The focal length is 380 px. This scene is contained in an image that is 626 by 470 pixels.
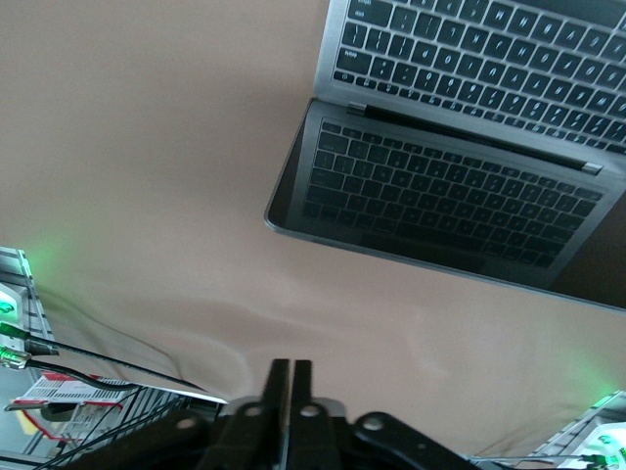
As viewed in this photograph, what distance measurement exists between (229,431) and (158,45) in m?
0.321

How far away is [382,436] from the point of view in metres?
0.104

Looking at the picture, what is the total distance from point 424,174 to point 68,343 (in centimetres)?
58.9

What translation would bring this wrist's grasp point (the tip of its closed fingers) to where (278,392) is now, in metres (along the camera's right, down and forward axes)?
(-0.003, -0.009, -0.032)

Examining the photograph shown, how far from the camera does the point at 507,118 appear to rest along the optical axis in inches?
12.70

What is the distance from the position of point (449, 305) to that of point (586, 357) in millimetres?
212

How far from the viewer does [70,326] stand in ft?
1.815

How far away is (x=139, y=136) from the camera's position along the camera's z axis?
0.366m

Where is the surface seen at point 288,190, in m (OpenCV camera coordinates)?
(-0.015, -0.027, 0.210)

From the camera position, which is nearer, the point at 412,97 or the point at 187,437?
the point at 187,437

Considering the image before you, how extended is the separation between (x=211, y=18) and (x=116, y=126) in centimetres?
14.2

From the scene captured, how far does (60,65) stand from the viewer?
332mm

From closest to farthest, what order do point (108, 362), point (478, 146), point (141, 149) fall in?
point (478, 146)
point (141, 149)
point (108, 362)

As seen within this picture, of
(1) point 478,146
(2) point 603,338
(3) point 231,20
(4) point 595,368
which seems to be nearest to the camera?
(3) point 231,20

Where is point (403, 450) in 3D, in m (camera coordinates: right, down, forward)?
(0.023, 0.055, 0.097)

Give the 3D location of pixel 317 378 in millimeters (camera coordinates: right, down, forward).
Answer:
(2, 210, 570)

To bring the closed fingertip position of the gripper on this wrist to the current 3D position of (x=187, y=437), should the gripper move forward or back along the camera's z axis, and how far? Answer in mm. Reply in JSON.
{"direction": "back", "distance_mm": 61}

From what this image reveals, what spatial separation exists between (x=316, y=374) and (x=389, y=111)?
1.307 ft

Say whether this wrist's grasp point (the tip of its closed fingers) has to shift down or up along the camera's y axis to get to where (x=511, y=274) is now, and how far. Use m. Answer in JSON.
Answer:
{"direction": "up", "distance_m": 0.042}

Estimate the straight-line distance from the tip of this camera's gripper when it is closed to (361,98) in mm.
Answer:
247

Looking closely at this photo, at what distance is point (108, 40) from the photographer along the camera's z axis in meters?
0.317

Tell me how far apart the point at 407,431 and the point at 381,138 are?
0.241 metres

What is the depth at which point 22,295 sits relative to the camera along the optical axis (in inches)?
20.47

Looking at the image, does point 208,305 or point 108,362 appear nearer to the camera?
point 208,305

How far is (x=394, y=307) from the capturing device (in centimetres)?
47.1

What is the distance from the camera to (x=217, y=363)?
0.571 metres

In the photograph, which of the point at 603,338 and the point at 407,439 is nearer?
the point at 407,439
